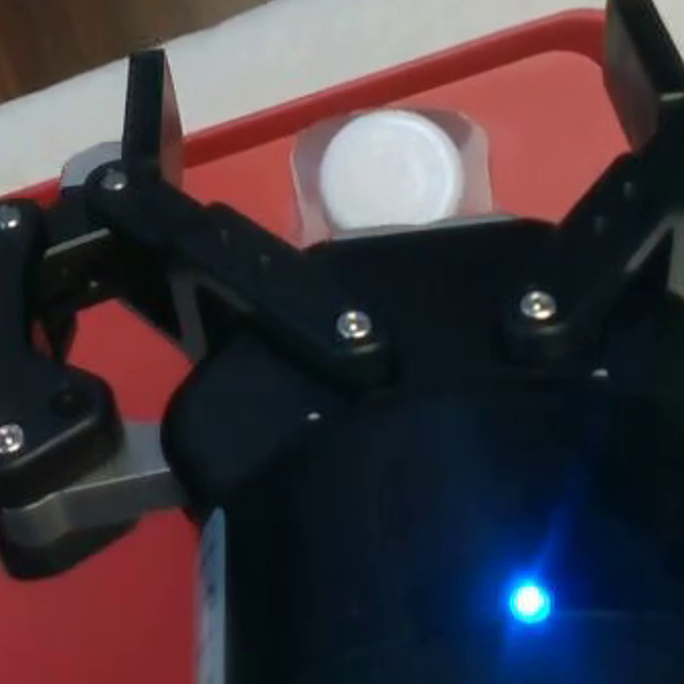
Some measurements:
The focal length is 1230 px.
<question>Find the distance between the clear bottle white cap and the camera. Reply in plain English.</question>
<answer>The depth is 26.9 cm.</answer>
